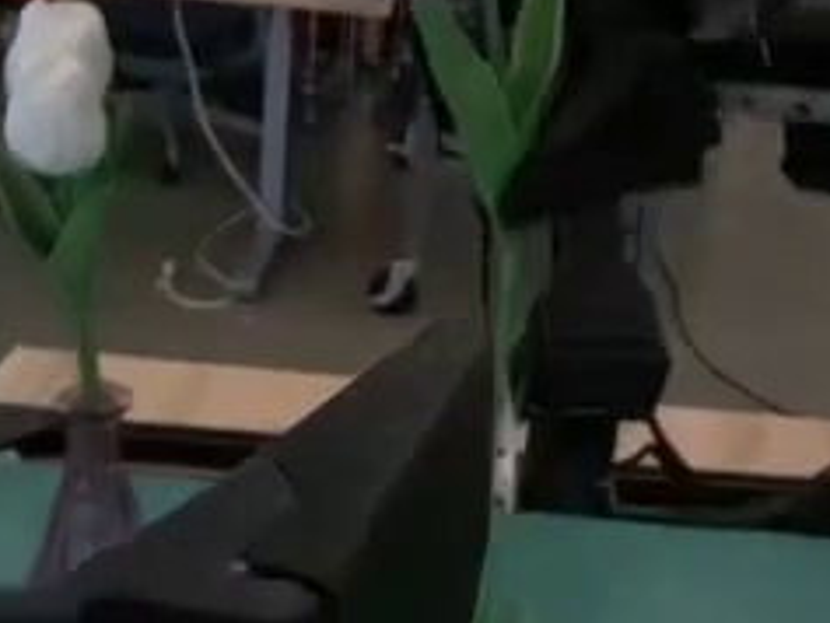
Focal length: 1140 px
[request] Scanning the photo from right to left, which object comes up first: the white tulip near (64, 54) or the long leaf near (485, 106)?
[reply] the long leaf
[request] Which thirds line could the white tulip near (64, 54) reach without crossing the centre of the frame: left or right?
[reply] left
